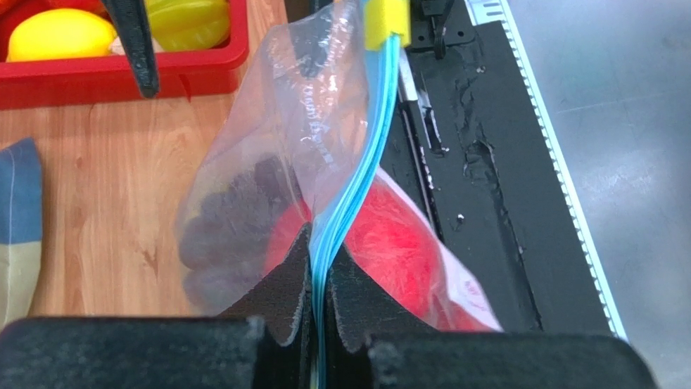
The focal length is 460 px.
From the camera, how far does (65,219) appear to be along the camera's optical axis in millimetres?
370

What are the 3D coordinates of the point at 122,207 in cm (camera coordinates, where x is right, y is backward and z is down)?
(-18.9, -37.7, 1.1)

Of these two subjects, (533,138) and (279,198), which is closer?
(279,198)

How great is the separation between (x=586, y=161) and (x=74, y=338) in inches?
18.24

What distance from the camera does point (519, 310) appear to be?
38.1 centimetres

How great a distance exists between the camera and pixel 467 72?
1.454 ft

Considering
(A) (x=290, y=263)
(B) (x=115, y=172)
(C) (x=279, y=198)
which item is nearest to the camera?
(A) (x=290, y=263)

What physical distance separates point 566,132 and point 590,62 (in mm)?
87

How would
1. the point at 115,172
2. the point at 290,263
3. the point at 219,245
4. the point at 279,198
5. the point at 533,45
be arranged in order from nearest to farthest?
the point at 290,263 → the point at 279,198 → the point at 219,245 → the point at 115,172 → the point at 533,45

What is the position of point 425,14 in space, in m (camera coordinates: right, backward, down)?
(0.077, -0.442, -0.175)

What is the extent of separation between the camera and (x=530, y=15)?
471 millimetres

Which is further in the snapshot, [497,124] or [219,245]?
[497,124]

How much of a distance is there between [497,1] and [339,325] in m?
0.481

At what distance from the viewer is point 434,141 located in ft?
1.378

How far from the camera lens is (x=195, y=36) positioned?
388 mm

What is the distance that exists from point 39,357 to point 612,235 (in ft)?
1.489

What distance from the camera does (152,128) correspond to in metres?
0.401

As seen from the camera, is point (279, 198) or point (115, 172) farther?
point (115, 172)

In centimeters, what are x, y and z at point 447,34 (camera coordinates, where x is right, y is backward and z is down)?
(9.9, -44.9, -15.7)

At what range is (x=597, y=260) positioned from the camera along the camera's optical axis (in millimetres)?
398

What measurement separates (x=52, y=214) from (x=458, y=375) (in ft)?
1.389

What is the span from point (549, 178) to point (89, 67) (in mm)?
394

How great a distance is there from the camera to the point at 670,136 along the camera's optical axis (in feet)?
1.451
